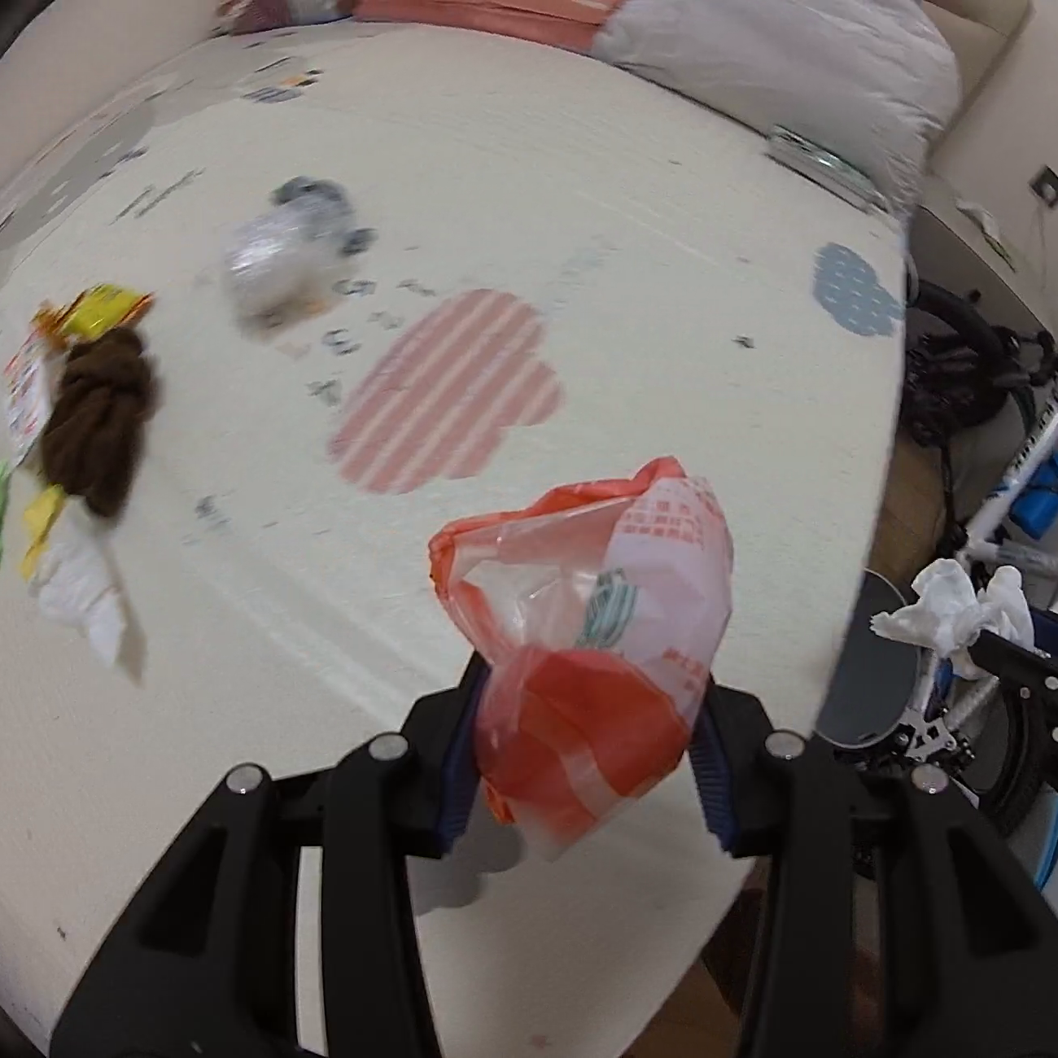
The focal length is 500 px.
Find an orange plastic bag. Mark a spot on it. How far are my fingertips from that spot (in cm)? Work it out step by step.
Where the fingertips would meet: pixel (586, 658), depth: about 13.1 cm
Orange plastic bag: pixel (591, 596), depth: about 8.4 cm
Ahead = object depth - fingertip depth = 8.4 - 13.1 = -4.7 cm
Right of the fingertips: about 0.1 cm
Down from the fingertips: about -2.3 cm
Distance = sqrt(ahead^2 + right^2 + down^2) = sqrt((-4.7)^2 + 0.1^2 + (-2.3)^2) = 5.2 cm
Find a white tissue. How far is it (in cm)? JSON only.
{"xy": [948, 618], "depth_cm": 17.1}
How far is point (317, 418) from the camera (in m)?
0.249
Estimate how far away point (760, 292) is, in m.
0.353
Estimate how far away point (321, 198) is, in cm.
26.7
